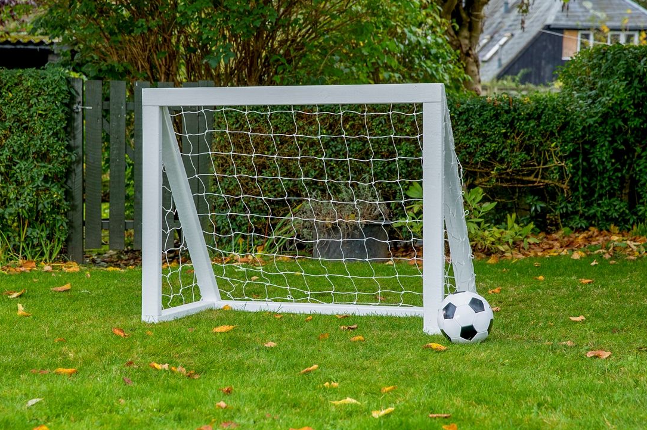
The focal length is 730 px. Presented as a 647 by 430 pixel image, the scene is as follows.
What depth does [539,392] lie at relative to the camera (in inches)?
126

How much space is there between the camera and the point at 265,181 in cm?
789

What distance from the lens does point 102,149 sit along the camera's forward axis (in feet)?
25.0

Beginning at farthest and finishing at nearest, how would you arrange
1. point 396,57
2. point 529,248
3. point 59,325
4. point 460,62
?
point 460,62 → point 396,57 → point 529,248 → point 59,325

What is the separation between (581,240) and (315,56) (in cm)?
359

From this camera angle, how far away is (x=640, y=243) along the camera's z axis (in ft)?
24.7

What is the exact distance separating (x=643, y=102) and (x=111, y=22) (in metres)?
5.93

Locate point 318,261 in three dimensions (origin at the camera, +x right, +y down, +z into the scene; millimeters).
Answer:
(-47, 454, 7164)

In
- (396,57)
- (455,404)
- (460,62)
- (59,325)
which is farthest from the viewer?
(460,62)

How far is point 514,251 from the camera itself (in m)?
7.65

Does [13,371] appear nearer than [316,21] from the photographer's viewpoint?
Yes

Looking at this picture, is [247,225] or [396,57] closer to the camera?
[247,225]

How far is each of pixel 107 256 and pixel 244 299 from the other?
9.63 feet

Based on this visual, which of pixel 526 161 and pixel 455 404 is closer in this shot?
pixel 455 404

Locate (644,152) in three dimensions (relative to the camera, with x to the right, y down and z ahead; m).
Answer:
(3.62, -0.70, 8.26)

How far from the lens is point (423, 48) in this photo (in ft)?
31.4

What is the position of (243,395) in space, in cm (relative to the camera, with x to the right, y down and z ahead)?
(-35, 79, 318)

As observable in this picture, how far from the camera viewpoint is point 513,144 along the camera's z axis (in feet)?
27.2

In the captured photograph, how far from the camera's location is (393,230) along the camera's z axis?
7.96 metres

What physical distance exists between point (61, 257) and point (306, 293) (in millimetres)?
2887

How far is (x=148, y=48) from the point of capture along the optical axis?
319 inches

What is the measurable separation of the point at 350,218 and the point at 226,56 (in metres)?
2.08

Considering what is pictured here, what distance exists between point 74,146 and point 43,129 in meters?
0.33
